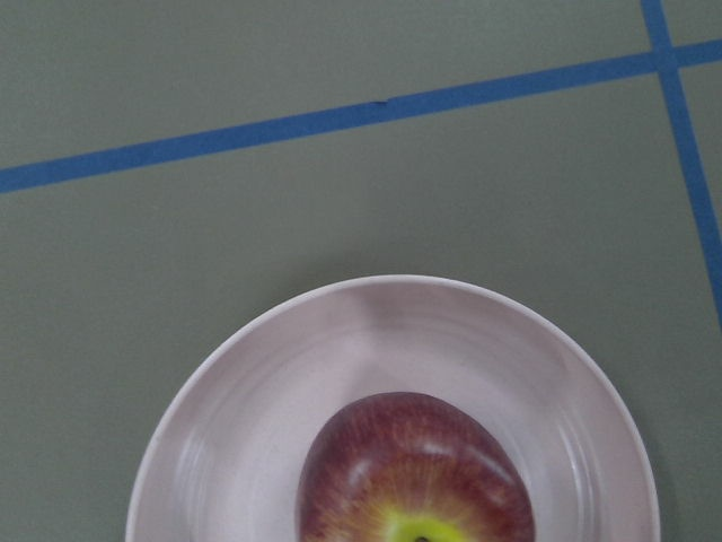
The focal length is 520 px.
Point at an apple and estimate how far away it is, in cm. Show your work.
Pixel: (402, 468)
Opposite edges: (304, 466), (513, 466)
Size in pixels = 513 - 304 = 209 px
True size: about 6.7 cm
Distance from the camera = focal length * true size / size in pixels = 520 * 6.7 / 209 = 16.7 cm
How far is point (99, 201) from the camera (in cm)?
22.2
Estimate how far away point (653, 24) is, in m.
0.239
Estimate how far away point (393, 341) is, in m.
0.218
